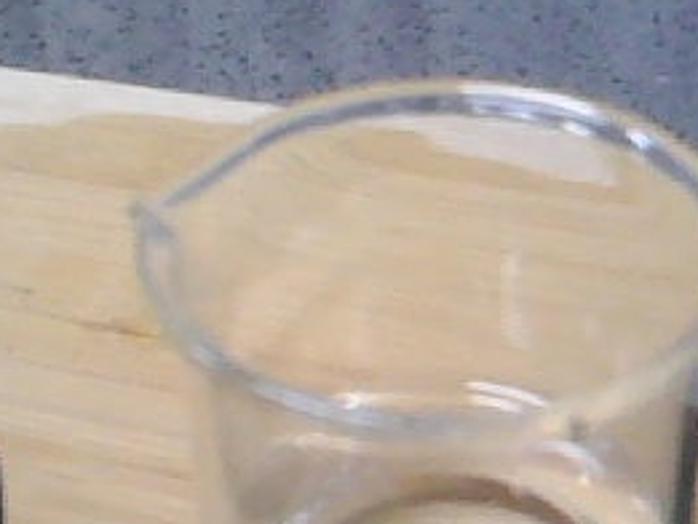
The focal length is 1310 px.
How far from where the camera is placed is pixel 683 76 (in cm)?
29.4

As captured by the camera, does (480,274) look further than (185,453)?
Yes

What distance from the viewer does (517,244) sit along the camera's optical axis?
209mm

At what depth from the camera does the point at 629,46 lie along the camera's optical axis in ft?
1.01

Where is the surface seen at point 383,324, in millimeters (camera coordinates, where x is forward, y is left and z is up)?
(192, -5, -9)

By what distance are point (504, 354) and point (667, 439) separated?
0.03 metres

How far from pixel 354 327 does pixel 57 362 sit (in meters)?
0.04

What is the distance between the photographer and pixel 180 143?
23.9 cm

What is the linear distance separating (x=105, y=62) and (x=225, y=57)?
2.9 centimetres

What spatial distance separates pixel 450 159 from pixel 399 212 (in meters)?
0.02

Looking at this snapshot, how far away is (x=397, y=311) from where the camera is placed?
0.640 ft

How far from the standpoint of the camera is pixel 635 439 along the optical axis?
161 millimetres

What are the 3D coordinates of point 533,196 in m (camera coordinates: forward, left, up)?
(0.219, -0.031, 0.011)

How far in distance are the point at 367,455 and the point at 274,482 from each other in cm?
1.1

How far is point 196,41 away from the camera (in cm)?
31.9

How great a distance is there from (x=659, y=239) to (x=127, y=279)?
84 millimetres

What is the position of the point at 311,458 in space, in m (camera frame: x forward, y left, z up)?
(0.140, 0.004, -0.021)

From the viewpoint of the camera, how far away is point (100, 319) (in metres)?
0.20

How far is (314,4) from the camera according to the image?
0.34 meters
